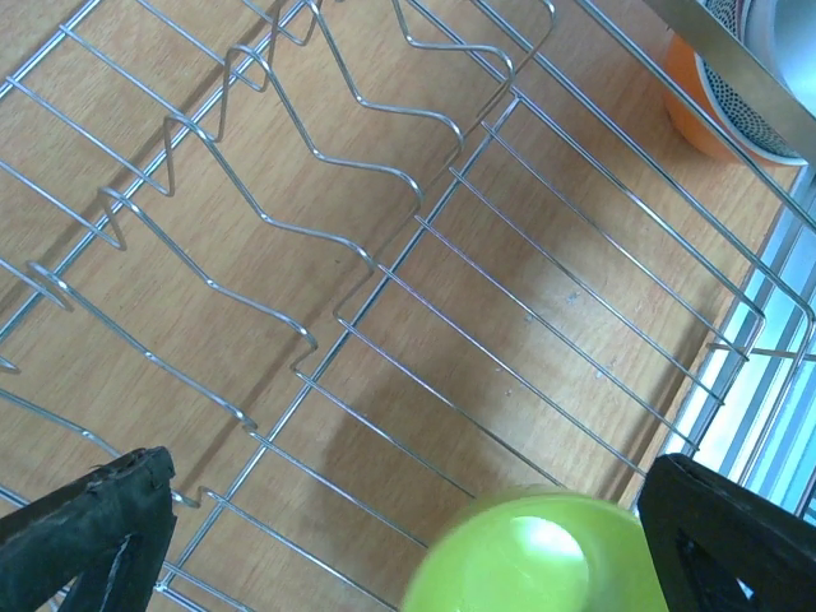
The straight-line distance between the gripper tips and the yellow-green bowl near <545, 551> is 174 mm.
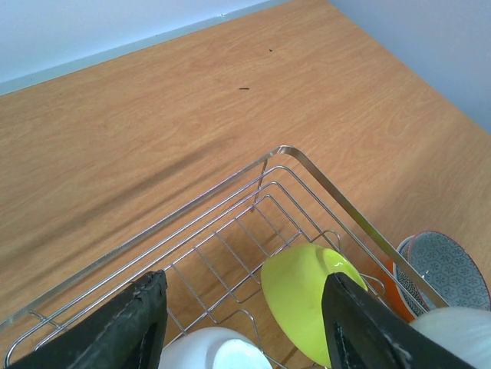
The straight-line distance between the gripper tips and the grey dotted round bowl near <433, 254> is 380 mm.
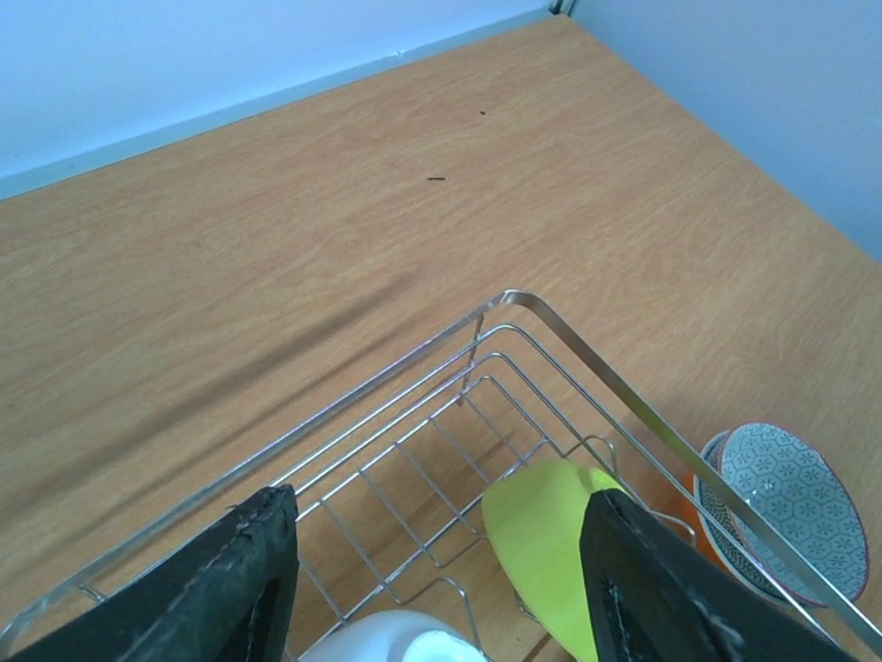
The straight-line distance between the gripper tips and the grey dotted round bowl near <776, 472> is 393 mm.
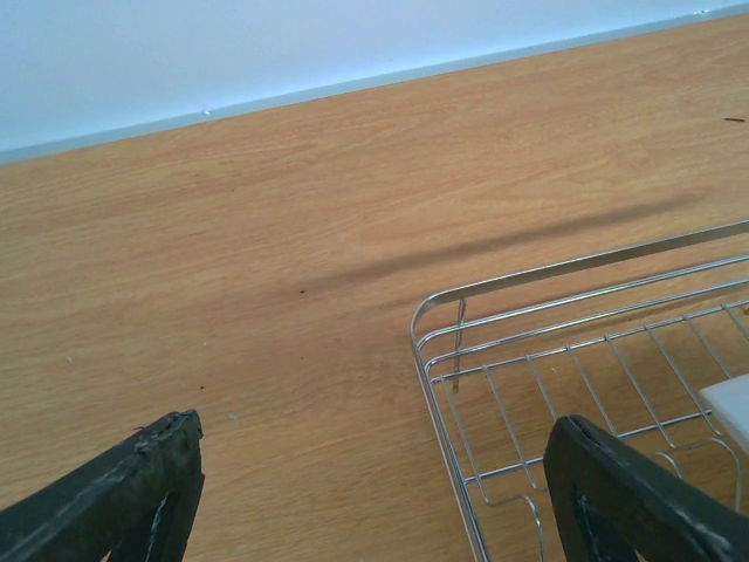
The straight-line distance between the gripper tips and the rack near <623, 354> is 300 mm.
